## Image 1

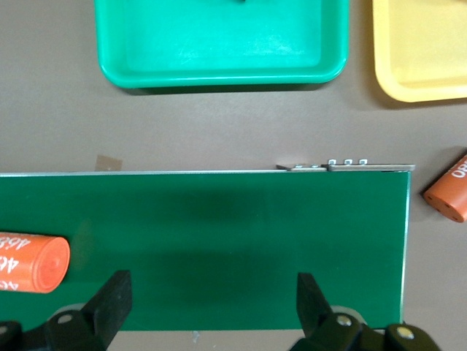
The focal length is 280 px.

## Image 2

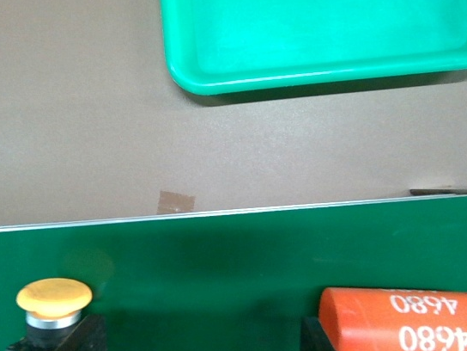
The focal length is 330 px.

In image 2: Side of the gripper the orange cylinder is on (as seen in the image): right
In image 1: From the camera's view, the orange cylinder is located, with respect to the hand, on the left.
